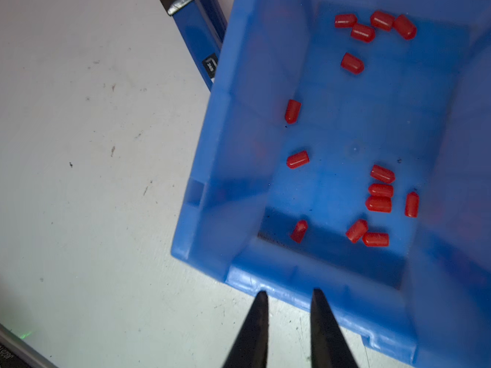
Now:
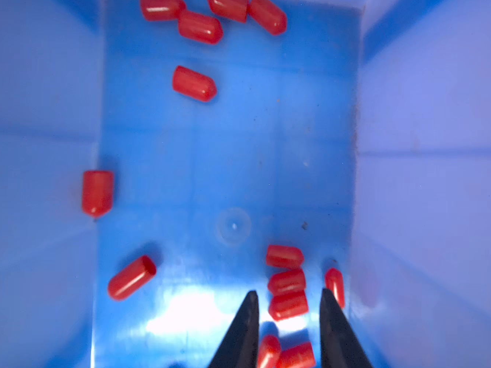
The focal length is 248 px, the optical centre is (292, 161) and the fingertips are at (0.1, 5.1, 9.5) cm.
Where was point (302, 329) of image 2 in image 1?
[385, 222]
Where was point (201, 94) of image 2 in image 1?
[354, 69]
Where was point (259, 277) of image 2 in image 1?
[364, 182]
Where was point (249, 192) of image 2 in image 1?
[367, 132]
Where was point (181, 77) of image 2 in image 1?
[346, 59]
